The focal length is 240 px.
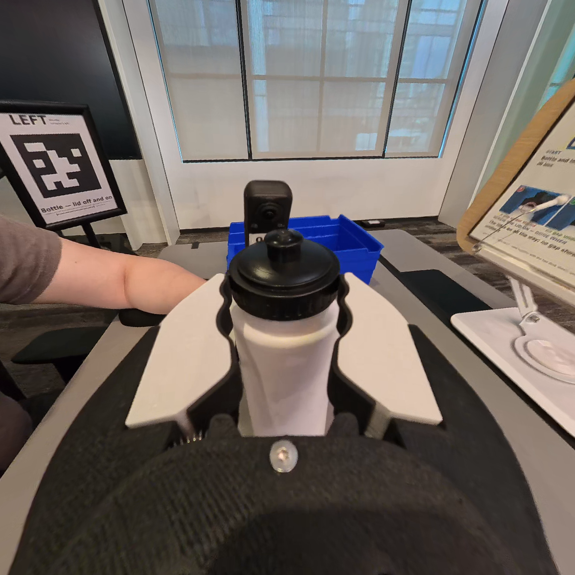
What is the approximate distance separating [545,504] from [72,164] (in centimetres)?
112.9

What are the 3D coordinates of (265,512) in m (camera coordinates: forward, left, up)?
(0.043, 0.004, -0.040)

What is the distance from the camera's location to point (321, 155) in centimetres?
273.2

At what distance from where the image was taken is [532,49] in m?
2.093

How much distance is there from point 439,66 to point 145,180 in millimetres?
3185

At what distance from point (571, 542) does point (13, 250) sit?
64.3cm

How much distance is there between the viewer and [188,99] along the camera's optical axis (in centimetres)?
228.9

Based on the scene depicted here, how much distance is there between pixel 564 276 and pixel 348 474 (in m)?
0.355

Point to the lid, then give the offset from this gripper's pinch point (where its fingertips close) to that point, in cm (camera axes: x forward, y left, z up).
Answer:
(283, 276), offset (-2.1, 0.1, -0.1)

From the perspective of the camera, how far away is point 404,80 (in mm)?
2489

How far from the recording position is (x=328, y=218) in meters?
0.609

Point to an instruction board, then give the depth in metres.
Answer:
[529, 186], 0.312 metres

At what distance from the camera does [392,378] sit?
2.80 inches

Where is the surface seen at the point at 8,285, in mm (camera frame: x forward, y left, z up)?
(318, 367, 2)

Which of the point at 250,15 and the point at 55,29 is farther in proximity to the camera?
the point at 250,15

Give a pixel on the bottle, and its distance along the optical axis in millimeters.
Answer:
[286, 373], 148 millimeters

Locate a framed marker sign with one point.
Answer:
(59, 164)

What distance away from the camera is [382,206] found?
307.4cm

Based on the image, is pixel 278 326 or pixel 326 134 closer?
pixel 278 326

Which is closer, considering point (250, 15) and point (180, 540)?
point (180, 540)

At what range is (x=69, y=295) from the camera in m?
0.370
